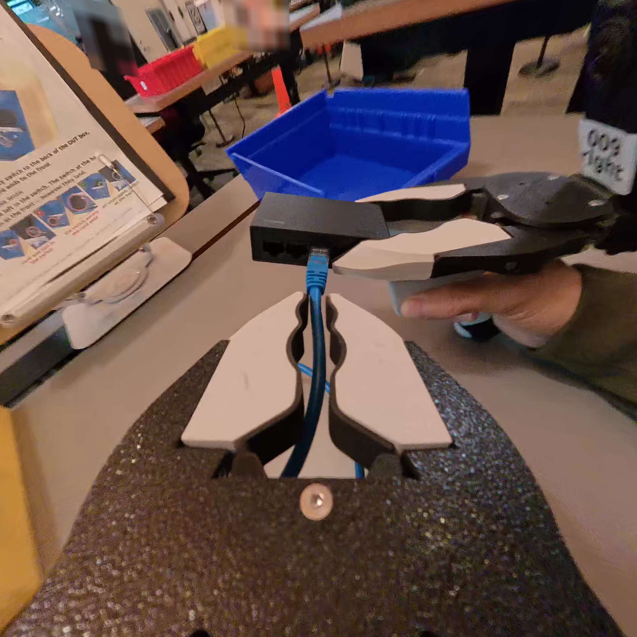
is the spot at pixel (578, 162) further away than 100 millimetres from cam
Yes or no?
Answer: Yes.
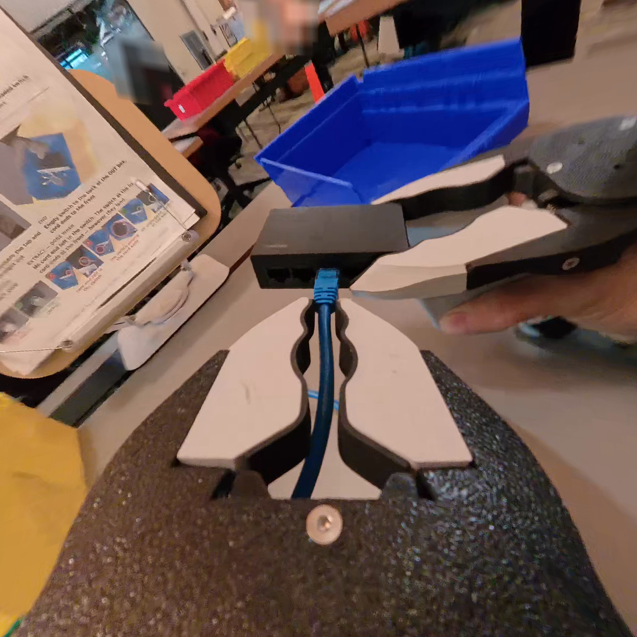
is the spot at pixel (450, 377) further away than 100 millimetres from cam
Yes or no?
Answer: No.
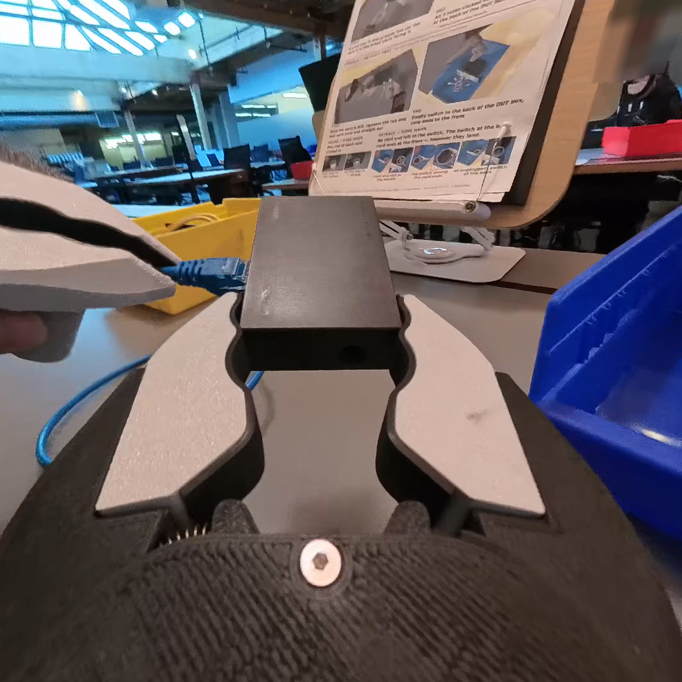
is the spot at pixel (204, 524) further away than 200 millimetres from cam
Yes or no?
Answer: No.
